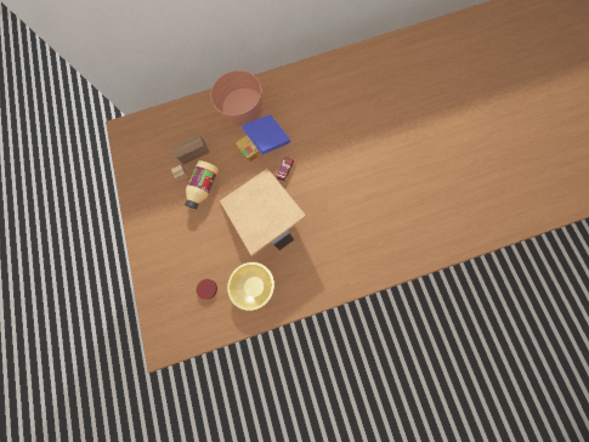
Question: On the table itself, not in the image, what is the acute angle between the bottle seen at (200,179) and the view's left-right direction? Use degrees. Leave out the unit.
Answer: 71

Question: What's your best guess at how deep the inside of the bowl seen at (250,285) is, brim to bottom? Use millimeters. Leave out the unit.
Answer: 32

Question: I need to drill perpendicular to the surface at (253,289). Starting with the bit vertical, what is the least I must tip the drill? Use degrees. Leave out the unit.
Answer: 1

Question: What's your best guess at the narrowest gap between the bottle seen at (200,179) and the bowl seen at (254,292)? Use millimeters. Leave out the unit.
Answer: 182

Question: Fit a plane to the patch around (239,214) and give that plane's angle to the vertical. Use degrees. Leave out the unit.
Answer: 62

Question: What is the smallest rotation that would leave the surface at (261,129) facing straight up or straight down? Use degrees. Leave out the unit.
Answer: 23

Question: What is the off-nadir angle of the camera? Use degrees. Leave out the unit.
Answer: 15

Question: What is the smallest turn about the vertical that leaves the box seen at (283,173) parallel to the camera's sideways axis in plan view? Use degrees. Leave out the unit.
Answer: 66

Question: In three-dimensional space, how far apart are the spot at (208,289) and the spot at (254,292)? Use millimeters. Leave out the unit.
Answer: 106

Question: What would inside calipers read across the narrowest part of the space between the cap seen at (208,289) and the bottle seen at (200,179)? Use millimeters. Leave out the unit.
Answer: 169

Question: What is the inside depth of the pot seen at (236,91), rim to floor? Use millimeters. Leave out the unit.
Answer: 66

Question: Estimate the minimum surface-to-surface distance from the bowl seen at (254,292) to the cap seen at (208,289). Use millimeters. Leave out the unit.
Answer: 38

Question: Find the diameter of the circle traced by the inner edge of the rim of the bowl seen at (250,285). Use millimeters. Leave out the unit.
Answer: 95

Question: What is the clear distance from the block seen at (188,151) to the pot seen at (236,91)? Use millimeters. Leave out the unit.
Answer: 75

